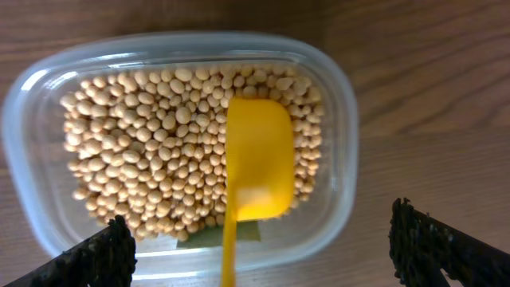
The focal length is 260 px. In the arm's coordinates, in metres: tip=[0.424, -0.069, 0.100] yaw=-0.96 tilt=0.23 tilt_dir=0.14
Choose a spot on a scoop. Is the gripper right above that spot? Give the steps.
Scoop: at (259, 143)
Going straight down, the gripper lands at: (245, 201)
Offset right in the image: about 0.007 m
Offset up in the image: about 0.027 m
Image right, in the arm's axes = (cos(yaw), sin(yaw)) = (cos(-0.96), sin(-0.96)) = (0.574, -0.819)
Image up, in the arm's axes = (-sin(yaw), cos(yaw)) = (0.819, 0.574)
Move = offset right * image right + offset up * image up = 0.007 * (0.574, -0.819) + 0.027 * (0.819, 0.574) = (0.026, 0.010) m
Goal = tip + move = (0.424, -0.069) + (0.026, 0.010) = (0.450, -0.059) m
Distance to move = sqrt(0.026^2 + 0.010^2) = 0.028 m
Lined up (within 0.02 m)? 0.028 >= 0.02, so no
